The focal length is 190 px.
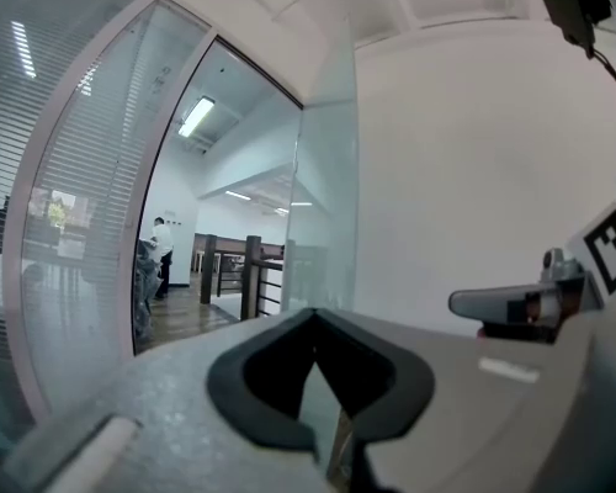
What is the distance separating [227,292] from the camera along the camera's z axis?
11.764 feet

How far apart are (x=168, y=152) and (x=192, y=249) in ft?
6.867

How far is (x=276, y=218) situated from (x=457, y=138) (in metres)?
4.143

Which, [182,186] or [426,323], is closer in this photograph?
[426,323]

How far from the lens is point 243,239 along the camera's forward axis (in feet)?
13.601

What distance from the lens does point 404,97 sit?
102.7 cm

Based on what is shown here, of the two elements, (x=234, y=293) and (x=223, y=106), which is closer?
(x=223, y=106)

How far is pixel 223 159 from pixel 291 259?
2.798 meters

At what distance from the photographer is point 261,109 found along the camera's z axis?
240.6 centimetres

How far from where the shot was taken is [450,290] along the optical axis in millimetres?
893

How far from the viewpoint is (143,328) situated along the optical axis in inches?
51.76

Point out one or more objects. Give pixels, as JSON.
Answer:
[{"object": "door", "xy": [323, 189]}]

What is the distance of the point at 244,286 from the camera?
2144 mm

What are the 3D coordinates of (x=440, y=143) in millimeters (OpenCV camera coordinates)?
(849, -621, 915)

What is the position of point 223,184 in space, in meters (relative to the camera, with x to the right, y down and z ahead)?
(-1.420, -1.018, 2.810)

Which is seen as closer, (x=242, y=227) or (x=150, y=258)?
(x=150, y=258)

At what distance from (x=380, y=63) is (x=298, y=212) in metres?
1.586

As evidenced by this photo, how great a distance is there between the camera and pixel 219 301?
2.995 m
